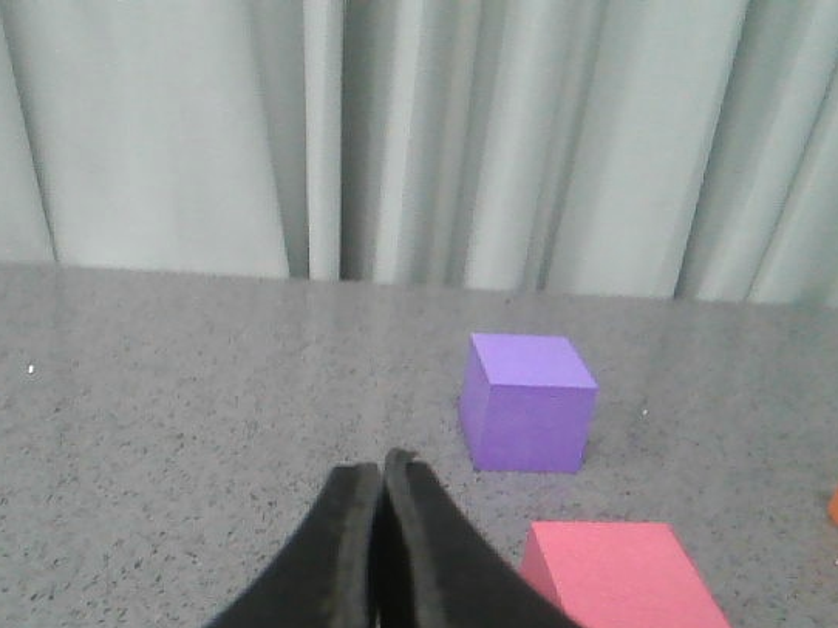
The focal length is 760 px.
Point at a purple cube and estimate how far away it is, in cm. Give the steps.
Position in the image: (529, 390)
Opposite edges: (525, 471), (530, 336)
Span in the image = √((530 - 525)² + (471 - 336)²) = 135 px
Real span ≈ 8.0 cm
Distance = focal length · real span / span in the image = 760 · 8.0 / 135 = 45.0 cm
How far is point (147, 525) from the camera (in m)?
0.38
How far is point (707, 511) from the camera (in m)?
0.42
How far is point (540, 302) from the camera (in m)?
0.66
